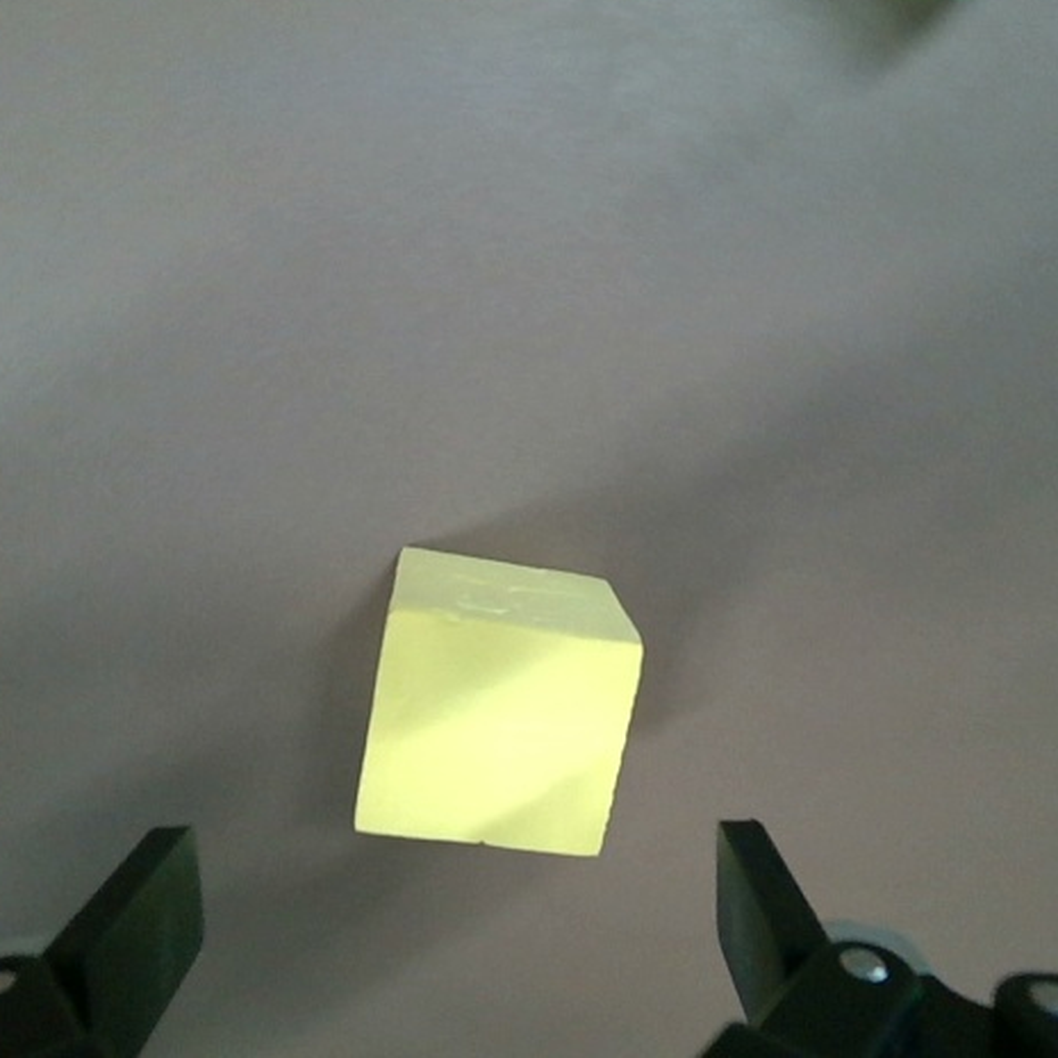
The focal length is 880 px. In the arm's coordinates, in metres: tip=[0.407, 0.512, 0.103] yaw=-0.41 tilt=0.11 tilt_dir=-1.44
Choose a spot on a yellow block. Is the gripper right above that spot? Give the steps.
Yellow block: pixel (508, 660)
Where the gripper would land: (458, 734)
Gap right in the picture ≈ 0.012 m
Gap up in the picture ≈ 0.017 m
Picture right, in the arm's axes = (cos(yaw), sin(yaw)) = (cos(-0.41), sin(-0.41)) = (0.917, -0.399)
Picture up, in the arm's axes = (-sin(yaw), cos(yaw)) = (0.399, 0.917)
Move = gap right · picture right + gap up · picture up = 0.012 · (0.917, -0.399) + 0.017 · (0.399, 0.917) = (0.018, 0.011) m
Goal = tip + move = (0.407, 0.512) + (0.018, 0.011) = (0.425, 0.523) m
Distance to move = √(0.018² + 0.011²) = 0.021 m
Lined up (within 0.02 m)? 0.021 ≥ 0.02, so no
